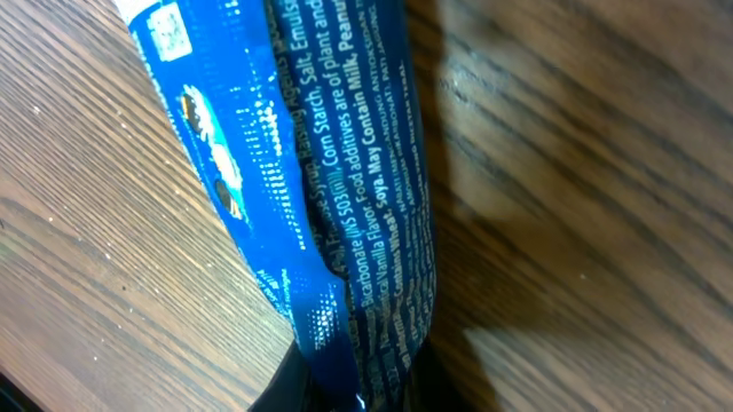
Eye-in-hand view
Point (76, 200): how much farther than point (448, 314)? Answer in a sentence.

Point (76, 200) is more remote from the camera than point (448, 314) by 4.7 cm.

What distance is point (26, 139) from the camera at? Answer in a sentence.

Measured from the camera, point (26, 139) is 14.1 cm away.

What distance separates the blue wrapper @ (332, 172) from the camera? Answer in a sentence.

The scene depth at the blue wrapper @ (332, 172) is 5.7 cm.

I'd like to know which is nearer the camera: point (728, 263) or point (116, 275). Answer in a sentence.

When point (728, 263) and point (116, 275) are compared by distance to the camera, the closer is point (728, 263).

